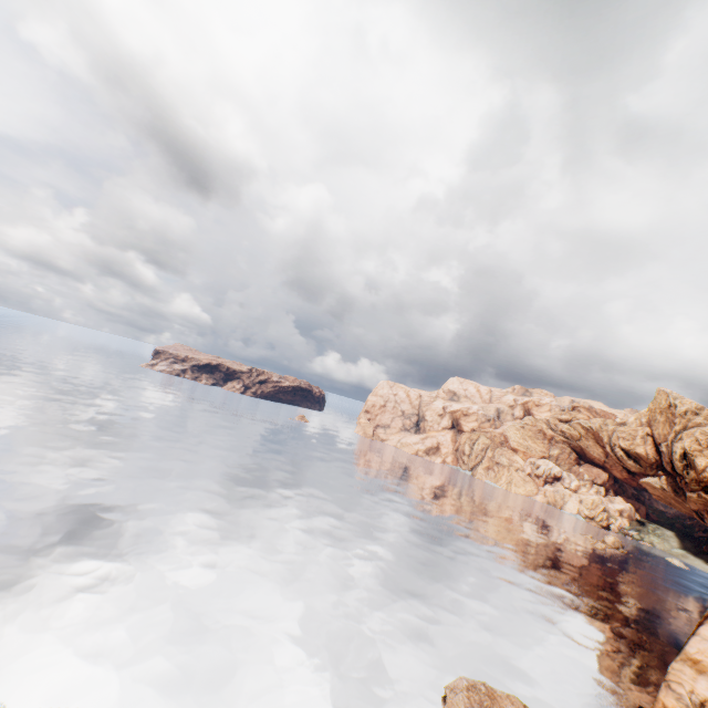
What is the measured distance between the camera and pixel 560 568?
64562 millimetres

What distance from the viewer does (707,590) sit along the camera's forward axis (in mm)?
76250

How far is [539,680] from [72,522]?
4916 cm

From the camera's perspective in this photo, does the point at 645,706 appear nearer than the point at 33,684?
No

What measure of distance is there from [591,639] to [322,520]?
3723 centimetres

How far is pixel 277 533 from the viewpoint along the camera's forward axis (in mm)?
47469

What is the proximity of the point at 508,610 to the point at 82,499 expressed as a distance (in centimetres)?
5410

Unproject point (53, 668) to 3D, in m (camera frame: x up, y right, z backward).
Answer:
(-19.71, -18.81, -22.17)

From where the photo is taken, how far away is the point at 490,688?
2867 cm

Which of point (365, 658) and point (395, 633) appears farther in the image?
point (395, 633)

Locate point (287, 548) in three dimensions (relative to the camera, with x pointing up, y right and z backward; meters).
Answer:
(-24.39, -8.41, -44.47)

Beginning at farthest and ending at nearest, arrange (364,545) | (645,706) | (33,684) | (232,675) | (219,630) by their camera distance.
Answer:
(364,545) > (645,706) > (219,630) > (232,675) > (33,684)

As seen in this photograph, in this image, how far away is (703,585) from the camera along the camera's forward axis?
7844 cm

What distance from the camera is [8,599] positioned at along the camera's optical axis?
26.2 metres

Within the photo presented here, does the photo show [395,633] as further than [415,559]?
No

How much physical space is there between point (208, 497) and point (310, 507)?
1660cm

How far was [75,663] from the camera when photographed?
22891mm

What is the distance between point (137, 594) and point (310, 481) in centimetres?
4467

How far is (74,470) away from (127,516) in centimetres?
1449

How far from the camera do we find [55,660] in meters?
22.7

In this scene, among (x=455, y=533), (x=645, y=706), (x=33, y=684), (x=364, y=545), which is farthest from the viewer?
(x=455, y=533)

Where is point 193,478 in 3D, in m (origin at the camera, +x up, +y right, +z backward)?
(-20.36, -26.33, -57.91)

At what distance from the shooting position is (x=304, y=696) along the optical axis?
25.1 metres
